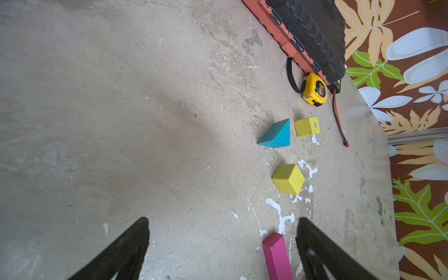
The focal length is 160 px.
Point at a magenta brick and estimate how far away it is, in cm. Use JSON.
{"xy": [277, 257], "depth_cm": 20.6}
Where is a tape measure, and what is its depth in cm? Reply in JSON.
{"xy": [314, 90], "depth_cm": 31.4}
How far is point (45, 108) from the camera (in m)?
0.12
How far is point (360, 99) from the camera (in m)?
0.56
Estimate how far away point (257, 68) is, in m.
0.27
